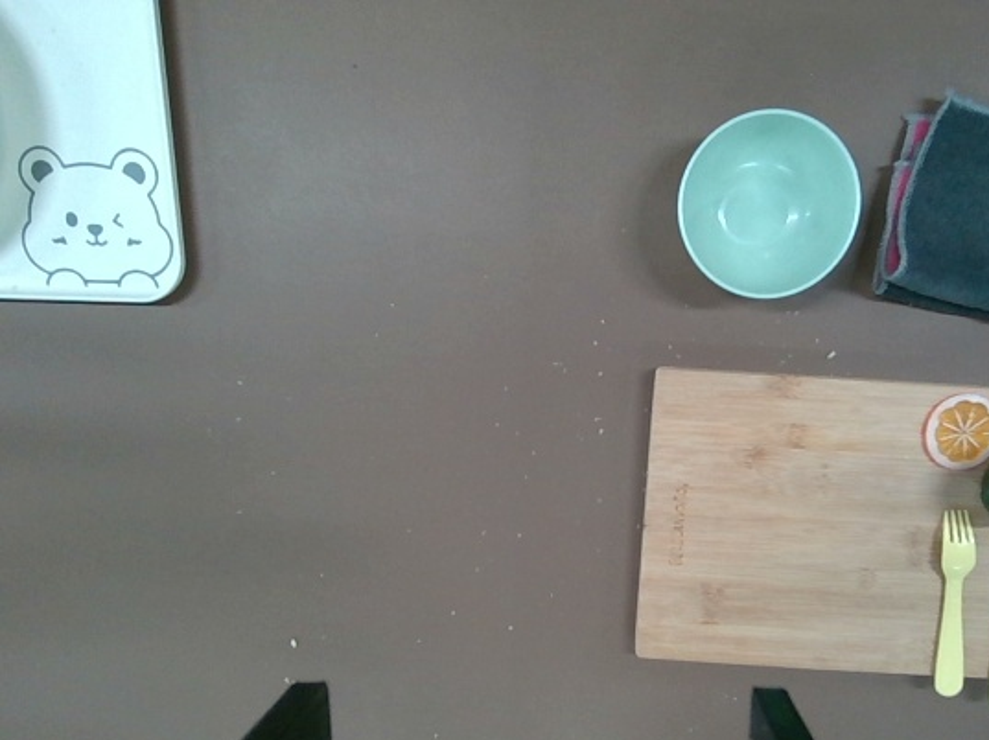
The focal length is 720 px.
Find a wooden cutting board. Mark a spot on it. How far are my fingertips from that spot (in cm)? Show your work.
Where the fingertips would meet: pixel (547, 704), depth ≈ 16.4 cm
Wooden cutting board: pixel (792, 523), depth ≈ 55.5 cm
Forward = object depth - fingertip depth = 55.5 - 16.4 = 39.1 cm
Right of the fingertips ≈ 16.6 cm
Down from the fingertips ≈ 0.2 cm
Distance = √(forward² + right² + down²) = √(39.1² + 16.6² + 0.2²) = 42.5 cm
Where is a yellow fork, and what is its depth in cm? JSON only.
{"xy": [960, 556], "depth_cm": 54.6}
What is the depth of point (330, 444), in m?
0.569
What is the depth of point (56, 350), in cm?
56.0
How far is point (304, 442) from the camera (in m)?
0.570
